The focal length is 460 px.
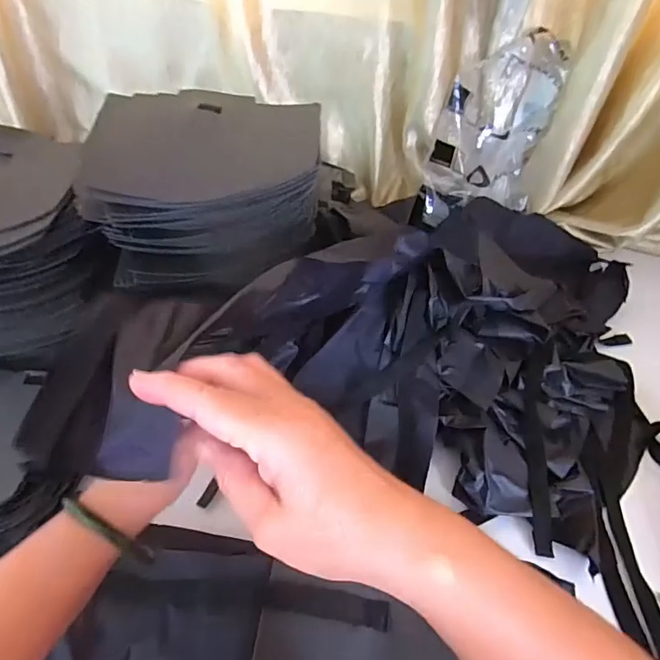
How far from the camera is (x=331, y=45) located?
31.31 inches

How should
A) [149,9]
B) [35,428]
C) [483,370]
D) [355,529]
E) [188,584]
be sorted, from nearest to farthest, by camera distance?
[355,529] → [35,428] → [188,584] → [483,370] → [149,9]

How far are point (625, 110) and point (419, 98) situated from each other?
1.067 ft

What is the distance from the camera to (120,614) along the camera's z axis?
16.61 inches

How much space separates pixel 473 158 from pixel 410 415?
1.804 feet

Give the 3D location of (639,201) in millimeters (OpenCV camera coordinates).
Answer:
(569, -237, 848)

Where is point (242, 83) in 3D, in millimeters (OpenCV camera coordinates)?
(-160, -449, 841)

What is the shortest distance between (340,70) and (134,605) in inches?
33.14

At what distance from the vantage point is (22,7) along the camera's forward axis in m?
0.81

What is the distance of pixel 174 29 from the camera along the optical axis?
0.81m

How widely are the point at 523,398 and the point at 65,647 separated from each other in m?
0.55

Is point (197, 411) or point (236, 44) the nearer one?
point (197, 411)

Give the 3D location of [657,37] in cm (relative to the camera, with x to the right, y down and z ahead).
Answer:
(48.8, -43.7, 68.8)

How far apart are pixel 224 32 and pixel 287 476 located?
0.84 metres

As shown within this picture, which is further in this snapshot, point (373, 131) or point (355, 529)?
point (373, 131)

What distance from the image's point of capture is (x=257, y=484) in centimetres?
20.9

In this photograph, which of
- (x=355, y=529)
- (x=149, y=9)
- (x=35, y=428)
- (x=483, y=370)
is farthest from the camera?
(x=149, y=9)

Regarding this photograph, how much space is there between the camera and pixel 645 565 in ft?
1.67

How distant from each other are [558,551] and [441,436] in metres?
0.17

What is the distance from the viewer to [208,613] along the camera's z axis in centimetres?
41.1

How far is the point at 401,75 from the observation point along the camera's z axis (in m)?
0.82

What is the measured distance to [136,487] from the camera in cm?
30.3
